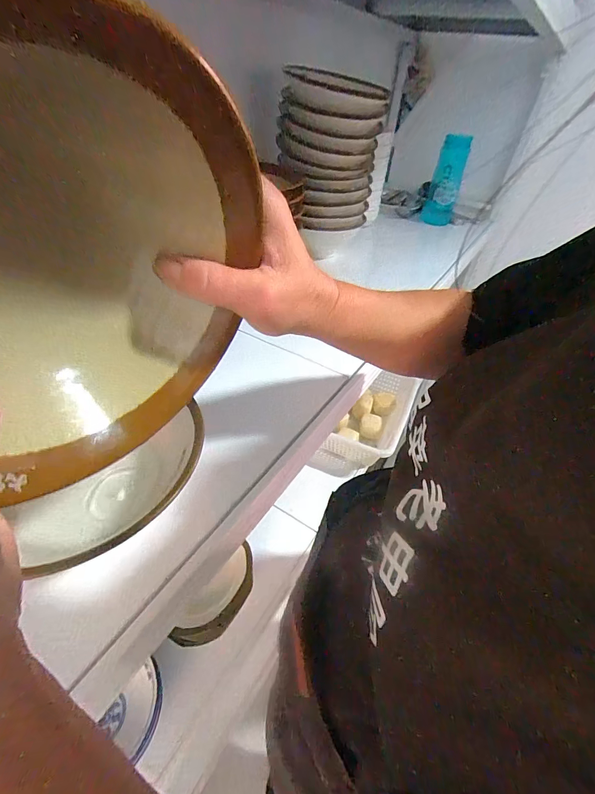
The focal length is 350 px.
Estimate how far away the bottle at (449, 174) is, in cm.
97.0
